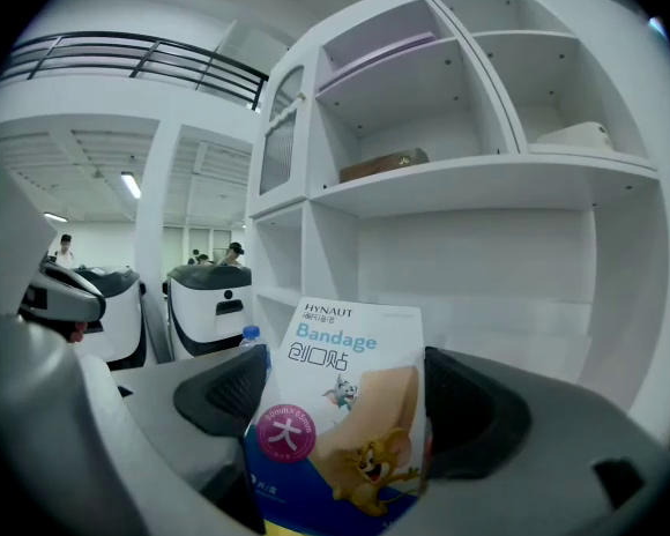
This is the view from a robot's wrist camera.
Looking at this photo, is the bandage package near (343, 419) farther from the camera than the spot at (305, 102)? no
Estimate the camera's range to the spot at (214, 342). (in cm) 83.6 cm
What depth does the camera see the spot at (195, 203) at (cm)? 308.5 cm
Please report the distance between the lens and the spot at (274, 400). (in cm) 7.7 cm
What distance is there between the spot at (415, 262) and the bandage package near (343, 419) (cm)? 52.1 cm
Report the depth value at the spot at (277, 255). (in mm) 644 mm
